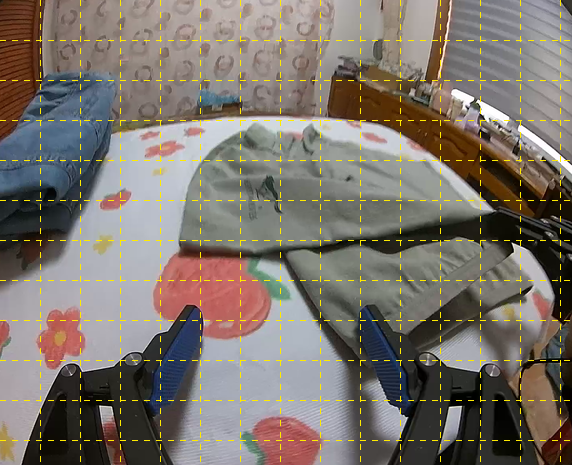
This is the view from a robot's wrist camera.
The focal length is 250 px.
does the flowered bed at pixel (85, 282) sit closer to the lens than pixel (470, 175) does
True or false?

True

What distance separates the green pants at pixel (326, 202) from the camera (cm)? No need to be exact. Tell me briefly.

18 centimetres, roughly.

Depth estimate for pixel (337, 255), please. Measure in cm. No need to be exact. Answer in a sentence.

It's 16 centimetres away.

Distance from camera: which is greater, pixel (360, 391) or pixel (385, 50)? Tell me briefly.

Pixel (385, 50), by depth.

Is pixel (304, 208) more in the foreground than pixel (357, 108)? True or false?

True

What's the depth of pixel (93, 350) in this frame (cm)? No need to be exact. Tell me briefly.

Somewhere near 10 centimetres.

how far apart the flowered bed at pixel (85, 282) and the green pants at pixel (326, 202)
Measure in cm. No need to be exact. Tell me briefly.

Around 19 centimetres, point to point.

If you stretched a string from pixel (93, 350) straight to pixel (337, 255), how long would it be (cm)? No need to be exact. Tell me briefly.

approx 16 centimetres

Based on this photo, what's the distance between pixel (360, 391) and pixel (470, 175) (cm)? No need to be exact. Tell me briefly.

Roughly 138 centimetres.

